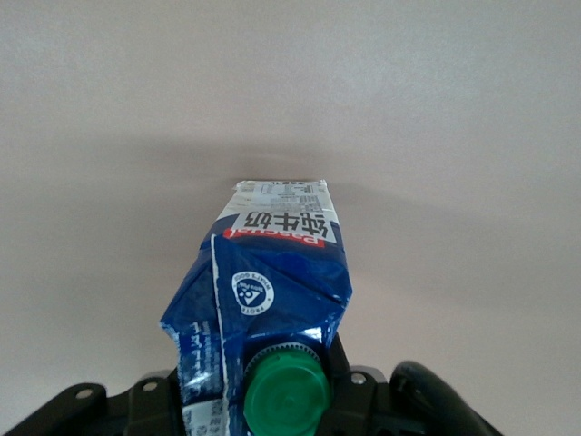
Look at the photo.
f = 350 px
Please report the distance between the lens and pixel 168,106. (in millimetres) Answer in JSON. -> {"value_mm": 318}
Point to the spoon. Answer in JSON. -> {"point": null}
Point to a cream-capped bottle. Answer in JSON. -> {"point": null}
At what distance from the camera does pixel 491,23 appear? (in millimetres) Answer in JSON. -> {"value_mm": 284}
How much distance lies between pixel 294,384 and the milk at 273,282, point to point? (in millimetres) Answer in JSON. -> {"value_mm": 37}
